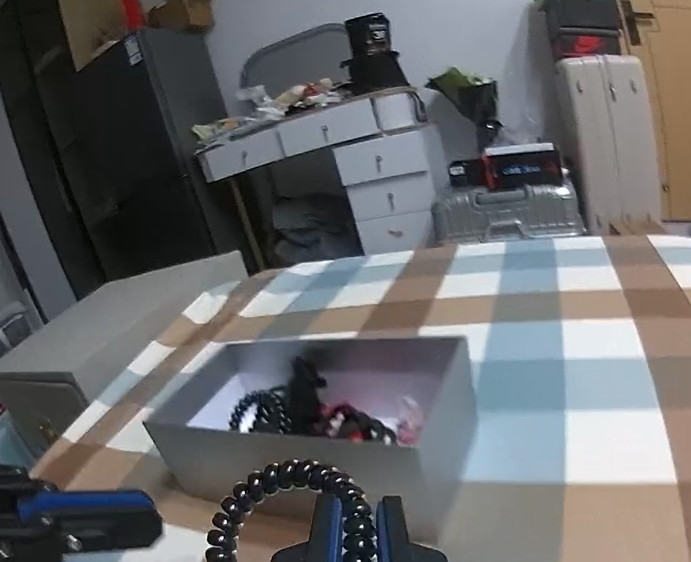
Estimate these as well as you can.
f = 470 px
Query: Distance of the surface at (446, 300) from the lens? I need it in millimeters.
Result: 467 millimeters
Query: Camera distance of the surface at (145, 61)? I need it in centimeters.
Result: 181.1 centimeters
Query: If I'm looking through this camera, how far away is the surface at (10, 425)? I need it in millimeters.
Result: 749 millimeters
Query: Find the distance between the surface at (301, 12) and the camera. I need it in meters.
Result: 2.001 meters
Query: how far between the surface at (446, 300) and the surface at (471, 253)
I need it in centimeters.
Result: 14.3 centimeters
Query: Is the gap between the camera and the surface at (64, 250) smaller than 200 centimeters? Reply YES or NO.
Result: NO
